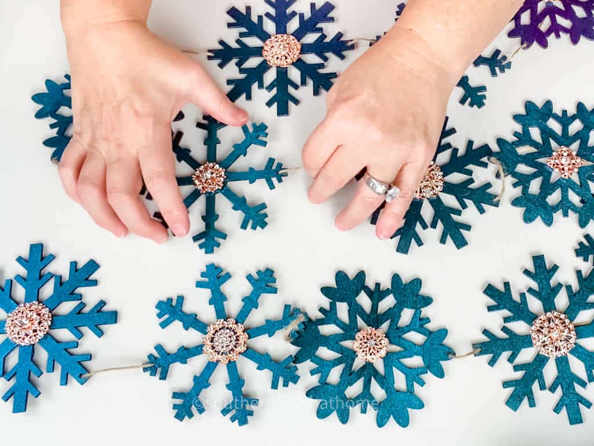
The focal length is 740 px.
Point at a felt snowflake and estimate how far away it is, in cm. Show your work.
Location: (224, 343)
Opposite edges: (176, 417), (273, 272)
Apparent span = √((273 - 176)² + (417 - 272)²) = 174 px
Actual span ≈ 12.3 cm
Depth = focal length × actual span / apparent span = 740 × 12.3 / 174 = 52.3 cm
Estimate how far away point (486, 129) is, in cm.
56.1
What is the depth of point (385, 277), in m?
0.532
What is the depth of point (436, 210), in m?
0.540
